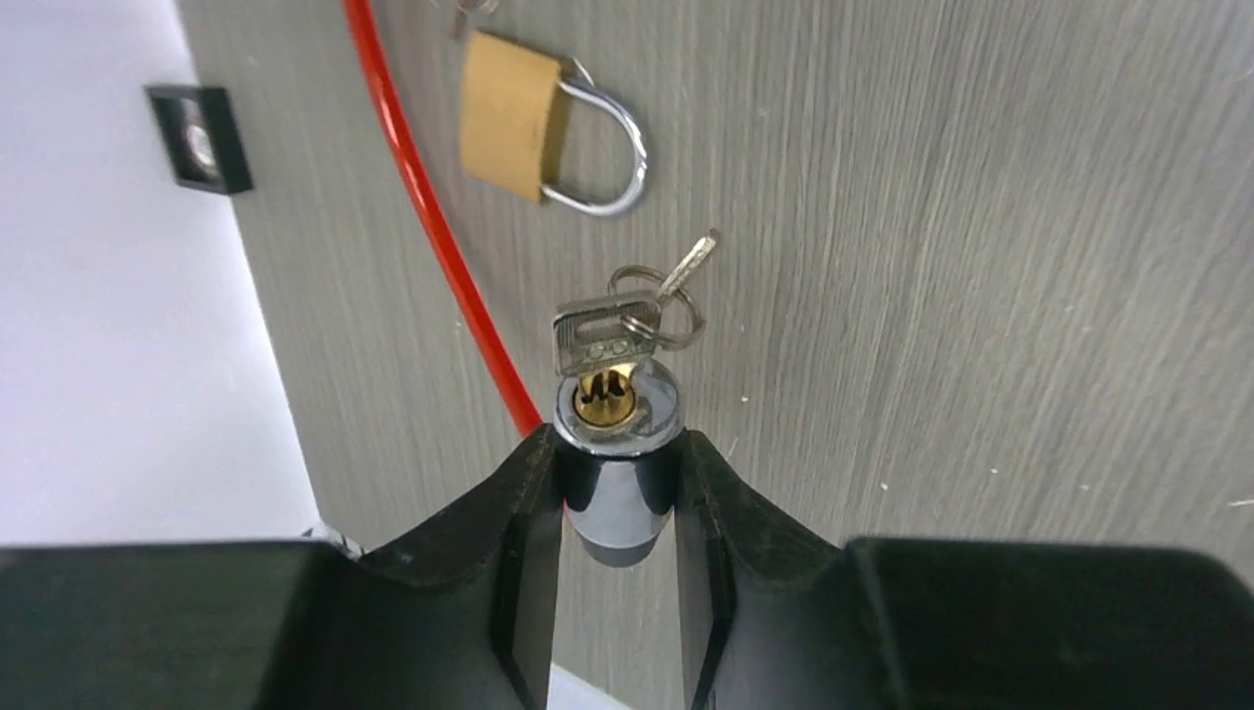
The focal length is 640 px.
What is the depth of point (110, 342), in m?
0.460
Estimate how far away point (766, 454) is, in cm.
31.3
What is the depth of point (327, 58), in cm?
36.2
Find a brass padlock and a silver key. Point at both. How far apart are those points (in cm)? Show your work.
Brass padlock: at (519, 89), depth: about 28.2 cm
Silver key: at (593, 340), depth: about 13.0 cm
Offset in the image plane: about 12.2 cm
Depth offset = 28.2 - 13.0 = 15.2 cm
Straight-line distance = sqrt(offset in the image plane^2 + depth offset^2) = sqrt(12.2^2 + 15.2^2) = 19.5 cm
